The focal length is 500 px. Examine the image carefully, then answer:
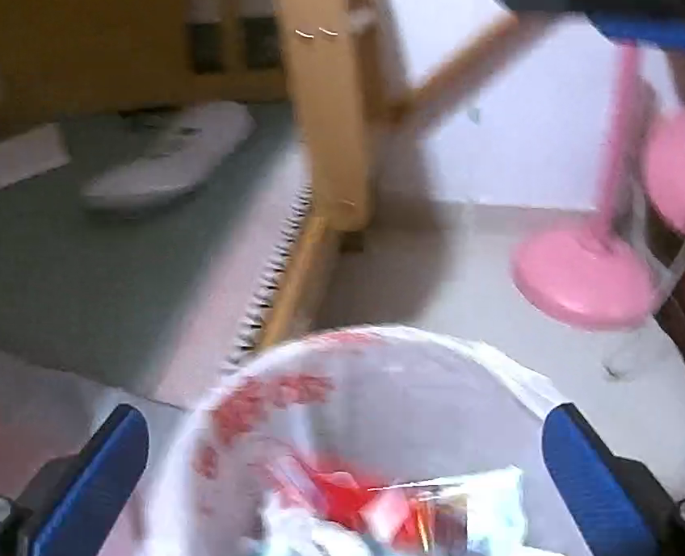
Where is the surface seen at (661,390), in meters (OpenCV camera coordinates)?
(0.627, 0.224, 0.811)

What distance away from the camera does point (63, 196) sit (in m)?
0.79

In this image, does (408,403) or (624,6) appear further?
(408,403)

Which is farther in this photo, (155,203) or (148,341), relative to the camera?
(155,203)

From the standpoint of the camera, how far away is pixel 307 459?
0.36m

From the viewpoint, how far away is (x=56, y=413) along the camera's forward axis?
1.240ft

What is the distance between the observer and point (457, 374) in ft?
1.16

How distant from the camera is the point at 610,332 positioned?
95.7 centimetres

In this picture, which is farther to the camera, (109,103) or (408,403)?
(109,103)

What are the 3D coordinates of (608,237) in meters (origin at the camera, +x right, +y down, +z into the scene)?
(0.628, -0.094, 1.050)

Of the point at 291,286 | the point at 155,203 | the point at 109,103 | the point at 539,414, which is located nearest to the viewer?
the point at 539,414

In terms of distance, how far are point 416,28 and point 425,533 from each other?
3.488 feet

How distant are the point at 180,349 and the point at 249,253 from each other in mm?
179

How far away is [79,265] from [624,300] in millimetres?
1037

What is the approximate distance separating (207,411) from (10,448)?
22.5cm

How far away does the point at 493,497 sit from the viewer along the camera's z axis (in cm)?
32.8

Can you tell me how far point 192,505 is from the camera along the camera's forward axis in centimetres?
24.8

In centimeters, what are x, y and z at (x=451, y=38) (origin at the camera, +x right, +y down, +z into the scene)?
(25.2, -55.7, 103.9)

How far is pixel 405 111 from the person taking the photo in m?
1.12

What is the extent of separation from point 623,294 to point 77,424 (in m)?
1.05

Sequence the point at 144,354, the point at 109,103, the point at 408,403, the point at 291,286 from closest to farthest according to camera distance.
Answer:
the point at 408,403
the point at 144,354
the point at 291,286
the point at 109,103

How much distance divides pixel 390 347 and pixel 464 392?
0.219ft

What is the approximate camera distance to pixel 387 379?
36.8cm
